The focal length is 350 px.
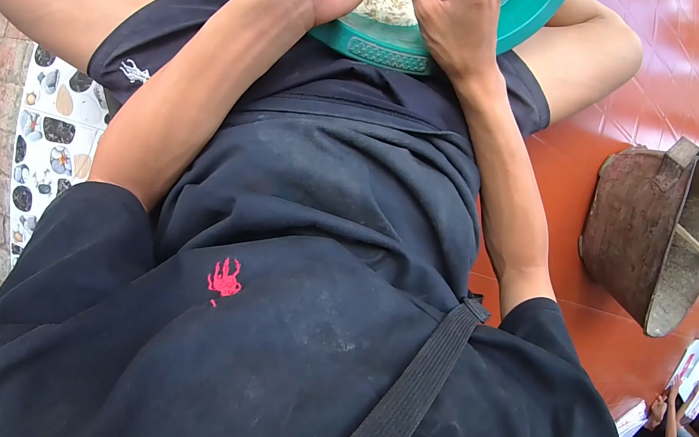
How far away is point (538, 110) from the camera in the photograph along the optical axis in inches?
13.34

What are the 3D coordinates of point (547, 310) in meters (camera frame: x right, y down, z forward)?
(0.194, 0.088, 0.292)

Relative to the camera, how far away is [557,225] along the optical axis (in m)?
0.553

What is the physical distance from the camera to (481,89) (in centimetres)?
26.2

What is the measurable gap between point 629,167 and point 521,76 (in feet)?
1.144

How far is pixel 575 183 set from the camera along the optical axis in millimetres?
522

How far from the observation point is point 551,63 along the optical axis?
0.321 meters

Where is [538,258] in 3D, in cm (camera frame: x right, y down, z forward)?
(20.8, 4.3, 34.1)

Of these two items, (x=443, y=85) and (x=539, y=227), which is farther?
(x=539, y=227)

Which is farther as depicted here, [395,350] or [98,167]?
[98,167]

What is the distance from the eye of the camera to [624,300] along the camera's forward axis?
46.8cm

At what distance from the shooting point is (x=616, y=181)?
1.592 feet

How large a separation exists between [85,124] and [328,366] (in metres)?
0.594

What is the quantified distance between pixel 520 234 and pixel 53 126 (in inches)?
29.38

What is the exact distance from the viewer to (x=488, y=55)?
0.244 metres

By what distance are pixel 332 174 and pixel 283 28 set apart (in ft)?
0.355

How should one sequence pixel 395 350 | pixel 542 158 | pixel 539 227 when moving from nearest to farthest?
pixel 395 350
pixel 539 227
pixel 542 158

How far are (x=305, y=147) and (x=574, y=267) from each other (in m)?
0.621

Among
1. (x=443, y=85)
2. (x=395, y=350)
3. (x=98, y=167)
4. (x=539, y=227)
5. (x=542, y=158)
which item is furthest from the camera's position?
(x=542, y=158)

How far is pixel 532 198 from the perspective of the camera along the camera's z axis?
1.046 feet

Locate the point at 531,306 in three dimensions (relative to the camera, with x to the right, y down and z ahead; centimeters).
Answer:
(17.7, 8.4, 29.8)

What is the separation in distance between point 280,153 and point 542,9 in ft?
0.987
